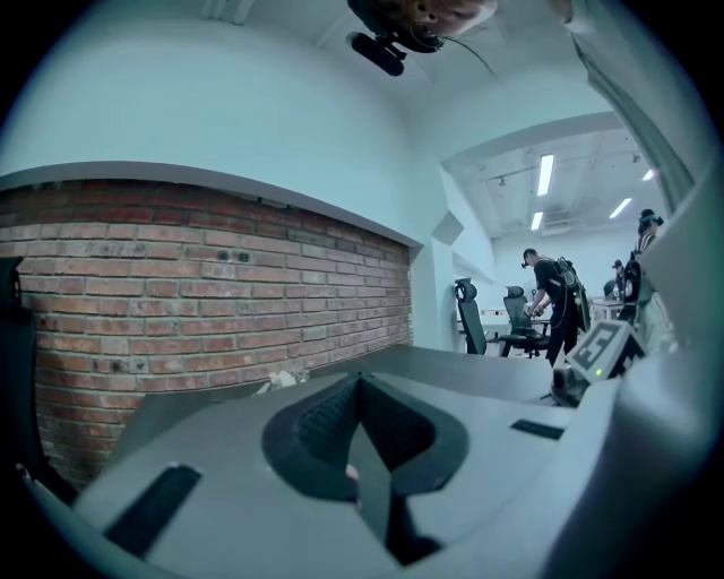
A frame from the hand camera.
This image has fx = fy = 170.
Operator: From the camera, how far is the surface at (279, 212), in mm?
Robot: About 610 millimeters
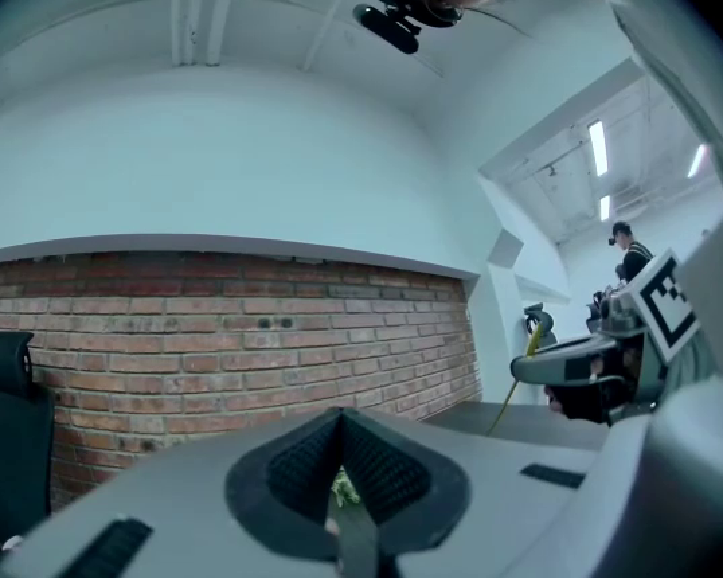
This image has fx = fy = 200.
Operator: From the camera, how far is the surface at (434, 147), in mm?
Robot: About 1451 millimeters
